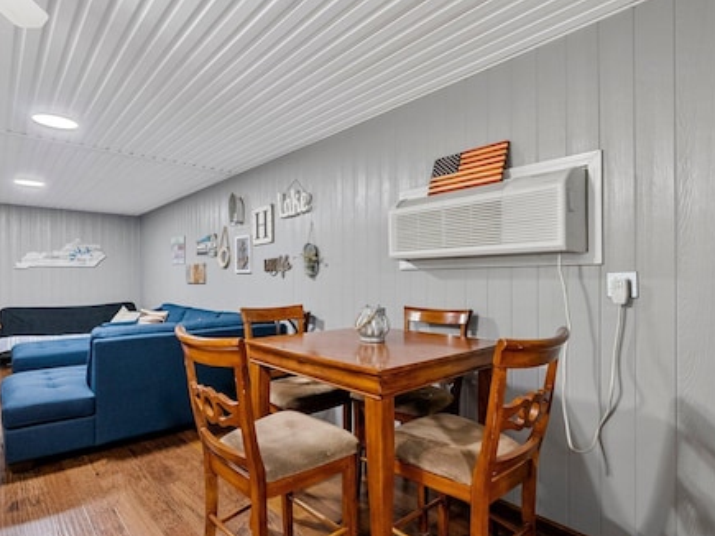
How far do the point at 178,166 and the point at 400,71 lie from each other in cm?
265

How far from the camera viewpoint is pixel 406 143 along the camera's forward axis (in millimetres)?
2743

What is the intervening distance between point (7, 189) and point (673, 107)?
20.7 ft

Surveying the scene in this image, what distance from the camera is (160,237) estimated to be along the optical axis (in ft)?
20.5

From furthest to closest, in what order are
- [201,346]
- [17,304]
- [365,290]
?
[17,304], [365,290], [201,346]

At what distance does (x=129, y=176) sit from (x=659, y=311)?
466cm

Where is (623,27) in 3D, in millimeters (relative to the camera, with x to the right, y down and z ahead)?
(1096, -997, 1890)

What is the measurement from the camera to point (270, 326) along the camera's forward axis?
11.3 feet

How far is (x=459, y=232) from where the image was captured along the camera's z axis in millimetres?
2266

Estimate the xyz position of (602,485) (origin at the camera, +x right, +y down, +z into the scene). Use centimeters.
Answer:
(105, 95, 190)

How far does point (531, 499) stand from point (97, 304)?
272 inches

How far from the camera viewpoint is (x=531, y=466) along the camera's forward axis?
1.53 meters

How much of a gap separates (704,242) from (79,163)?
15.1 feet

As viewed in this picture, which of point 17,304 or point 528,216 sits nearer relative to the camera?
point 528,216

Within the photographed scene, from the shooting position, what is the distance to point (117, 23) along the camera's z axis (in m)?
1.80

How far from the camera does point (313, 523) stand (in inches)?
78.8

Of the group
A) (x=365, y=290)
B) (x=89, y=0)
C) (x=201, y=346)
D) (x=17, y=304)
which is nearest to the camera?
(x=201, y=346)

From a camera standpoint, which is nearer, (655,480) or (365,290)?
(655,480)

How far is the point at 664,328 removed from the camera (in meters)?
1.76

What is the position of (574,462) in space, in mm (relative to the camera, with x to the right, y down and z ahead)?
(974, 887, 1984)

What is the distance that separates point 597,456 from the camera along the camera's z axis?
75.5 inches

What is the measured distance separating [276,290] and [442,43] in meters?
2.48

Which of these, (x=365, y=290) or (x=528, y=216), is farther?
(x=365, y=290)
